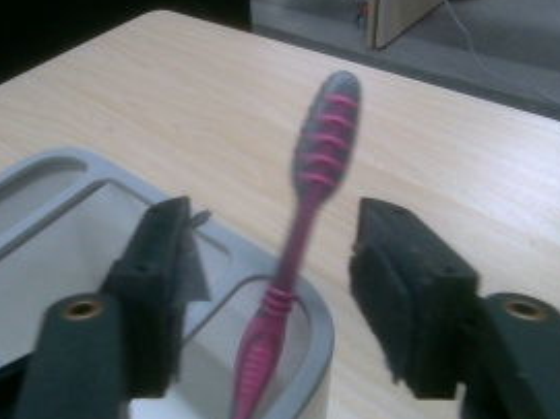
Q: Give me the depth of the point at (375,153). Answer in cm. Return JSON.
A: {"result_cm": 33.8}
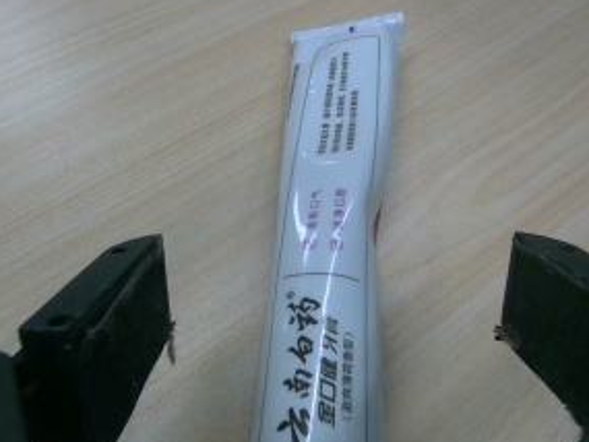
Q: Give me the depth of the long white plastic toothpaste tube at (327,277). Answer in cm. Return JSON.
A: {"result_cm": 10.5}
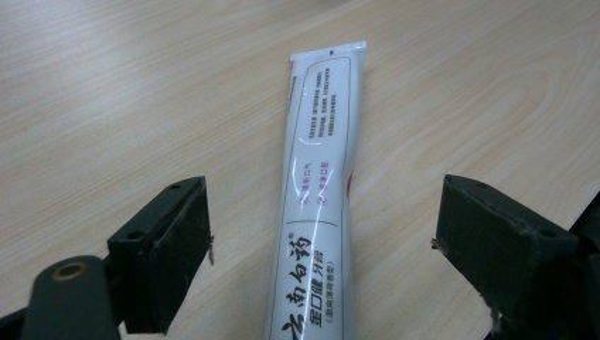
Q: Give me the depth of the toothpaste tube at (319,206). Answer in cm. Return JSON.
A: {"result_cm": 11.1}
